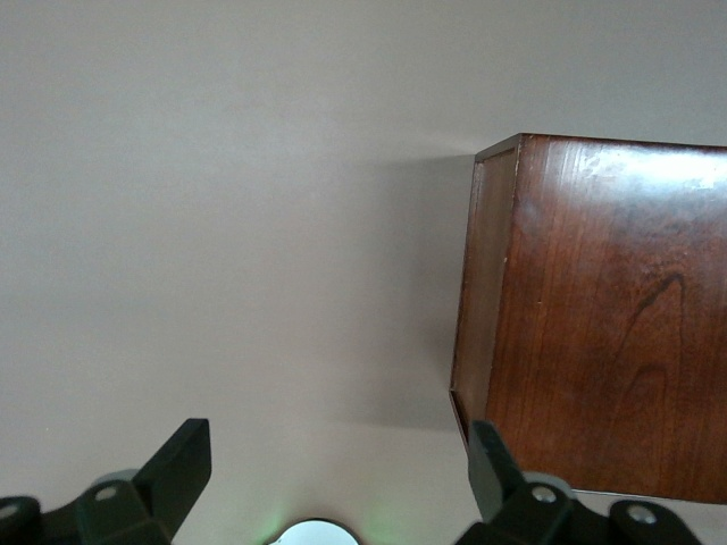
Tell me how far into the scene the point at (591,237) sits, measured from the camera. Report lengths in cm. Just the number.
39.6
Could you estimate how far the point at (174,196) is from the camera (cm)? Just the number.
62.0
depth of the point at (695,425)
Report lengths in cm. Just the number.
42.4
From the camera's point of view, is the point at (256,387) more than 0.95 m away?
No
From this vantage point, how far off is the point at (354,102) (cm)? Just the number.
58.5
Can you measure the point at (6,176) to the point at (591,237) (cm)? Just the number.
76.4
